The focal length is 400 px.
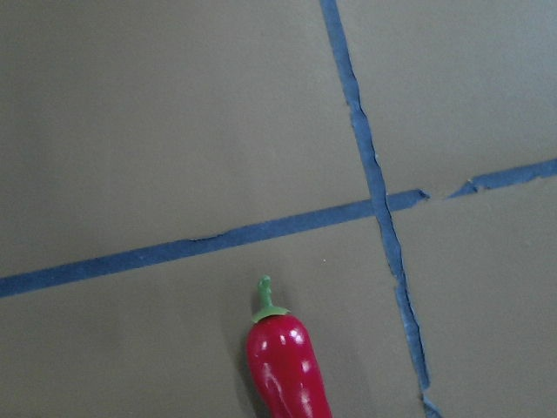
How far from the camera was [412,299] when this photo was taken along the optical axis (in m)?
0.228

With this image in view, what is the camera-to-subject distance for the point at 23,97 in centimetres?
22.0

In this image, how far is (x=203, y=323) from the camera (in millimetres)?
215

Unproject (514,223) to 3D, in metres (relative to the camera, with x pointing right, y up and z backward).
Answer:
(0.140, -0.007, -0.240)

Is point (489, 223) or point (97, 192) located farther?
point (489, 223)

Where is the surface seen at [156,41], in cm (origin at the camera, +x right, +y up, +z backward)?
(-7.0, 9.7, -23.2)

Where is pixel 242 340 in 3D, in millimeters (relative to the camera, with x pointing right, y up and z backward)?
(-19, -69, -215)

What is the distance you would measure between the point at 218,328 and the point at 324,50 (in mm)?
171

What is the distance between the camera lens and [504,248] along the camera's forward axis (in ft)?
0.778

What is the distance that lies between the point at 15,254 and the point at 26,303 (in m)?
0.026

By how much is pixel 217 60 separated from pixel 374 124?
0.099m

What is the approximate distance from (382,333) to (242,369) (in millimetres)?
79

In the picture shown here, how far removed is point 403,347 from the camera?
22.4 centimetres

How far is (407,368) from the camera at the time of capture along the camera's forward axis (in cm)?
22.2

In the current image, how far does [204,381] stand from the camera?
211mm

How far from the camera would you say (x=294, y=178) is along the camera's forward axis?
230 millimetres

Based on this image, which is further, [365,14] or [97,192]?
[365,14]

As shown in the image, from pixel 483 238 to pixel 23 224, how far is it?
0.836 feet

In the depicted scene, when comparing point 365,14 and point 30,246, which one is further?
point 365,14

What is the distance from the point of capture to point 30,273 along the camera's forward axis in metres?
0.209

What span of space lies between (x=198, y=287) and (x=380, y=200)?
11.3 cm
